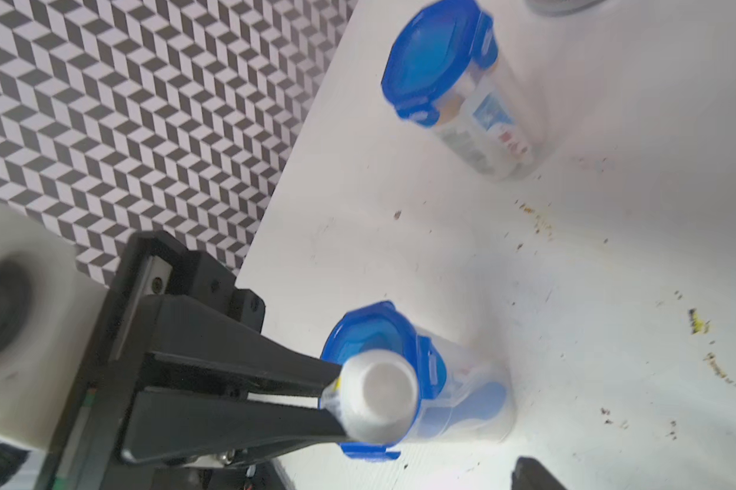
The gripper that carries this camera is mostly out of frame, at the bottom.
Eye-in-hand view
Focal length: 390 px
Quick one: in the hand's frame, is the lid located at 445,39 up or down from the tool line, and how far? Go 0.095 m up.
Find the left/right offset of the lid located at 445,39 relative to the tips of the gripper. That's 0.077 m right.
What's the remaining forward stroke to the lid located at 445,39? Roughly 0.257 m ahead of the tips.
